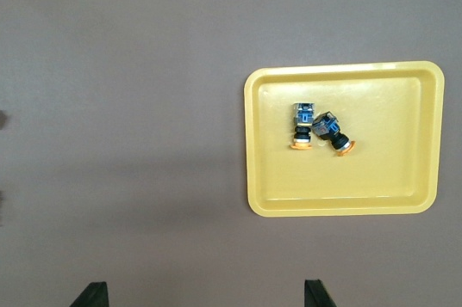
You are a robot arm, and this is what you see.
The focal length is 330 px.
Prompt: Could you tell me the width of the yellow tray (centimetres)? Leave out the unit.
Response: 33.3

